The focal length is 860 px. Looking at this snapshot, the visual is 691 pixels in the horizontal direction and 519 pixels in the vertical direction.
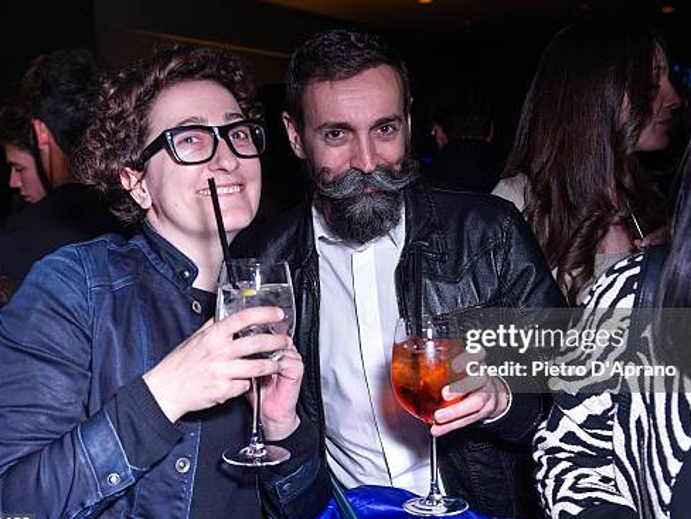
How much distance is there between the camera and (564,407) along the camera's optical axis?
1.52 meters

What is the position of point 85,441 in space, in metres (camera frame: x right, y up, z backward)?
(-0.42, -0.29, -1.41)

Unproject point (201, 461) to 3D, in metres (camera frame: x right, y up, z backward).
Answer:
(-0.27, -0.38, -1.65)

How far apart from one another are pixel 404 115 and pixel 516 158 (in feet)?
2.22

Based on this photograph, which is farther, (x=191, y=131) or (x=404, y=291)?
(x=404, y=291)

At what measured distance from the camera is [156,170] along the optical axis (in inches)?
70.7

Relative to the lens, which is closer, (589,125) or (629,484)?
(629,484)

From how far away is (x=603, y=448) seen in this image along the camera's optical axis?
4.81 feet

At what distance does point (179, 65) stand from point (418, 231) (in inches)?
29.3

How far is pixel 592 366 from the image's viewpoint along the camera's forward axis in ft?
4.85

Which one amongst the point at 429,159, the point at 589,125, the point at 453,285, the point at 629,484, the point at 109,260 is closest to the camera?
the point at 629,484

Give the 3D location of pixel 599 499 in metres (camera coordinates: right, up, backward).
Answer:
(0.42, -0.39, -1.40)

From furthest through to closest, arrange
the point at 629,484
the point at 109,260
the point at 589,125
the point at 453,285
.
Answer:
1. the point at 589,125
2. the point at 453,285
3. the point at 109,260
4. the point at 629,484

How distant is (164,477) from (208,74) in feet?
2.77

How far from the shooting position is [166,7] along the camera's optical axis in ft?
30.4

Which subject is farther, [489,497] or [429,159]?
[429,159]

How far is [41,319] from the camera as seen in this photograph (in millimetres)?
1568

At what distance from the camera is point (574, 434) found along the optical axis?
1.50m

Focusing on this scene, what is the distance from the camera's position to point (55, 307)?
1596 millimetres

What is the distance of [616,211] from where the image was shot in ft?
8.62

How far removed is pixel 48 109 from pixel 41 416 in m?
2.13

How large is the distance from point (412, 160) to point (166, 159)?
75 centimetres

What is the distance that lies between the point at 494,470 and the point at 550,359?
0.43 meters
